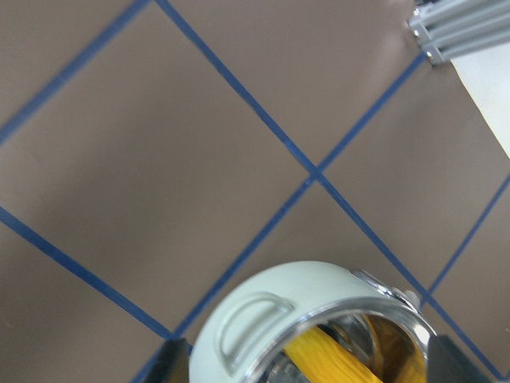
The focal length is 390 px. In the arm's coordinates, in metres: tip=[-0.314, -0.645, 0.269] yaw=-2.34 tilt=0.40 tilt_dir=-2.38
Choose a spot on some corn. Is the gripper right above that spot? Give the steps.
Corn: at (344, 380)
Spot straight below the gripper: (185, 232)
Gap right in the image ≈ 0.132 m
Gap up in the image ≈ -0.141 m
Image right, in the arm's axes = (cos(yaw), sin(yaw)) = (cos(-2.34), sin(-2.34)) = (-0.696, -0.718)
Image up, in the arm's axes = (-sin(yaw), cos(yaw)) = (0.718, -0.696)
Move = gap right × image right + gap up × image up = 0.132 × (-0.696, -0.718) + (-0.141) × (0.718, -0.696) = (-0.193, 0.003) m
Target = tip + move = (-0.314, -0.645) + (-0.193, 0.003) = (-0.507, -0.642) m
Distance to move = √((-0.193)² + 0.003²) = 0.193 m
Lined up (within 0.02 m)? 0.193 ≥ 0.02, so no
